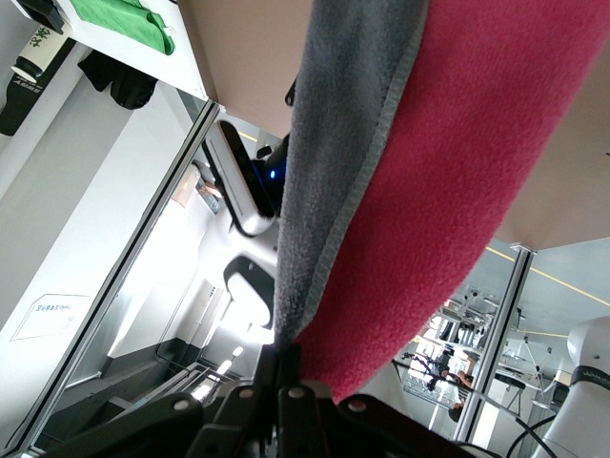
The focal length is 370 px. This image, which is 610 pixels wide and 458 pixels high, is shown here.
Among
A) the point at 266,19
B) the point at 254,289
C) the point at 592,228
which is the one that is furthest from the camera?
the point at 592,228

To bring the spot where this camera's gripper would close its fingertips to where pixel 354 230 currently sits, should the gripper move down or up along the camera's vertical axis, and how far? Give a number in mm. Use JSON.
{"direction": "up", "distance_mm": 60}

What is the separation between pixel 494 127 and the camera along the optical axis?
0.490ft

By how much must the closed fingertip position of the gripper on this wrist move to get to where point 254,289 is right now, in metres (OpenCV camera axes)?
(-0.029, -0.016, 0.112)

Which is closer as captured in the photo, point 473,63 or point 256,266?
point 473,63

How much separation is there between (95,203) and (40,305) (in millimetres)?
738

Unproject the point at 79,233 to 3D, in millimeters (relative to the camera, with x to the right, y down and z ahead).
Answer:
(-1528, 19, 2455)

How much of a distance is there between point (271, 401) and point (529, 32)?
0.173 m

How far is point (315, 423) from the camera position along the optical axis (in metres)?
0.099

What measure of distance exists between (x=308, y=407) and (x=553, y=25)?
0.170 metres

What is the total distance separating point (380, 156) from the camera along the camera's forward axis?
0.160 m

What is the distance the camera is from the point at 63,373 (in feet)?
3.468

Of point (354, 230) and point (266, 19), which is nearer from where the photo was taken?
point (354, 230)

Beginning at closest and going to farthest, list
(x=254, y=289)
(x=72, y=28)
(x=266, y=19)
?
(x=254, y=289)
(x=266, y=19)
(x=72, y=28)

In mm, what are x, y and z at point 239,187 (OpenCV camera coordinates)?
(-52, -33, 283)

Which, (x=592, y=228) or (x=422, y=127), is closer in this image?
(x=422, y=127)

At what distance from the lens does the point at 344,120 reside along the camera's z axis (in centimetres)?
16.4

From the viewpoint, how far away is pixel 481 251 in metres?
0.152

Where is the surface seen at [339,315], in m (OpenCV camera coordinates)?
(0.014, 0.036, 0.158)

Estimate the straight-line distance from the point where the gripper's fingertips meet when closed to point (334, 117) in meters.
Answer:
0.112

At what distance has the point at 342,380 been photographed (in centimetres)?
15.3

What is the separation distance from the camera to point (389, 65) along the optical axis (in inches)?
6.31

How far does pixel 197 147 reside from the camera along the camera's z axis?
1224 mm

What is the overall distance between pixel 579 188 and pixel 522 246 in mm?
436

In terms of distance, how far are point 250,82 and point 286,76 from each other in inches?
5.74

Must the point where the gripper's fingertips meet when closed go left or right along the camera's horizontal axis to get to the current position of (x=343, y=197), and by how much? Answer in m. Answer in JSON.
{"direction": "right", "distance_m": 0.026}

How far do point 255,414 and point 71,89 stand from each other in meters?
2.797
